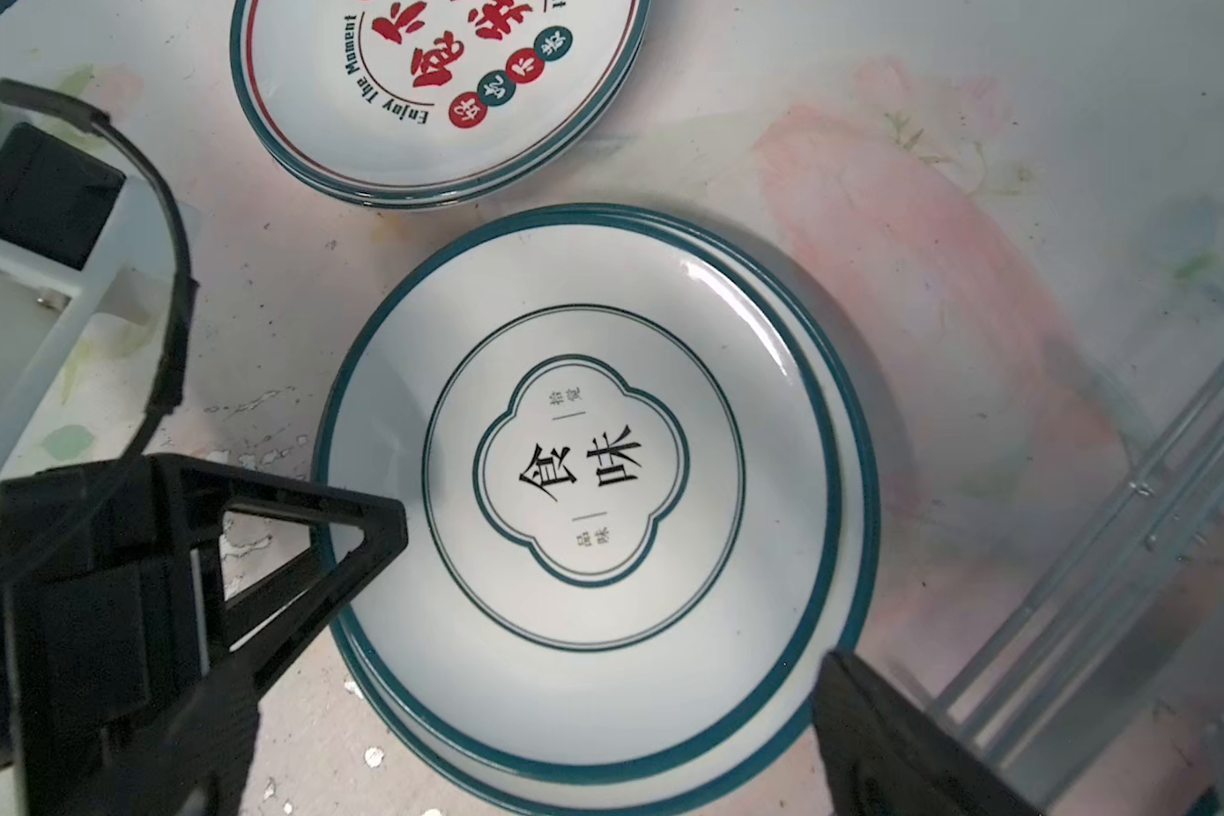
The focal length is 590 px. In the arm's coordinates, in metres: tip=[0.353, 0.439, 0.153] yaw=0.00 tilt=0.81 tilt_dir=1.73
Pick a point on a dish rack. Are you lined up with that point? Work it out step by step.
Dish rack: pixel (1190, 603)
Where the gripper would land, going straight down: (577, 619)
Offset right in the image: about 0.201 m
Offset up in the image: about 0.006 m
Image right, in the arm's axes = (cos(yaw), sin(yaw)) = (cos(0.00), sin(0.00)) = (1.000, 0.000)
Image up, in the arm's axes = (-sin(yaw), cos(yaw)) = (0.000, 1.000)
Move = offset right * image right + offset up * image up = 0.201 * (1.000, 0.000) + 0.006 * (0.000, 1.000) = (0.201, 0.006) m
Target = tip + move = (0.353, 0.439) + (0.201, 0.006) = (0.554, 0.445) m
Length of the move = sqrt(0.201^2 + 0.006^2) = 0.201 m
Lined up (within 0.02 m)? 0.201 >= 0.02, so no
